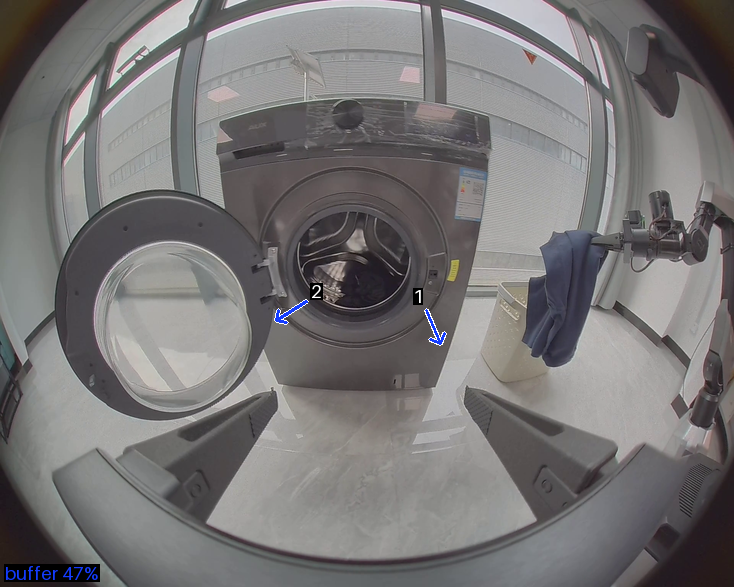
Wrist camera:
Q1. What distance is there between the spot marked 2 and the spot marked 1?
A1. Approximately 0.477 m.

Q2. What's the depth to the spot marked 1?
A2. Approximately 0.563 m.

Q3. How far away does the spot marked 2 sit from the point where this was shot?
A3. Approximately 0.520 m.

